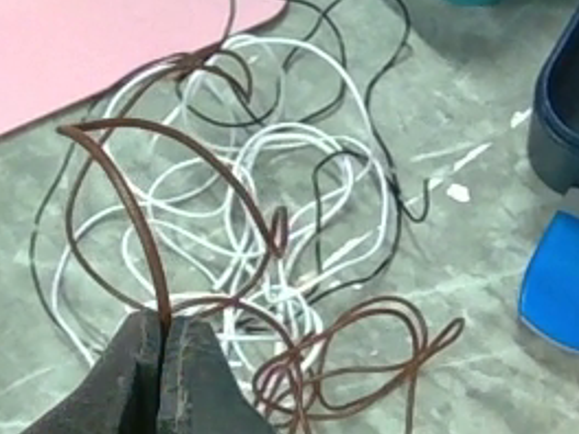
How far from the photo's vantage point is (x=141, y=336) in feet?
0.413

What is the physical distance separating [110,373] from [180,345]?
0.050ft

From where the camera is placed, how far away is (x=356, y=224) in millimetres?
383

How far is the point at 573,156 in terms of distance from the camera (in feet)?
1.070

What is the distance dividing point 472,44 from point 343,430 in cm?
16.3

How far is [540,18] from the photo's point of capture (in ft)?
1.286

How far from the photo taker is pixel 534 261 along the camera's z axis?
34.7 cm

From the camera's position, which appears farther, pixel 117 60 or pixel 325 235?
pixel 117 60

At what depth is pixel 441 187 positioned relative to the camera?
382mm

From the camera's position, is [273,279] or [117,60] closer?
[273,279]

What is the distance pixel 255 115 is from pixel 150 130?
0.153ft

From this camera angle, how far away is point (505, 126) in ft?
1.258

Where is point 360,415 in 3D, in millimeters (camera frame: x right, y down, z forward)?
(26, 75, 363)

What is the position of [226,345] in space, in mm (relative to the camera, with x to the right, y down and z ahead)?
(-26, 51, 378)

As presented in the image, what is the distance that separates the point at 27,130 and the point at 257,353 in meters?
0.148

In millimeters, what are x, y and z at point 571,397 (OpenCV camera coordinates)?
(101, 65, 352)

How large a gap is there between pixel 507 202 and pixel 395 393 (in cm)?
8.5

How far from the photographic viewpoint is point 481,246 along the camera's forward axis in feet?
1.221

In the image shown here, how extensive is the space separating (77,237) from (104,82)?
0.071 metres

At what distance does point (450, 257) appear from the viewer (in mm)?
373
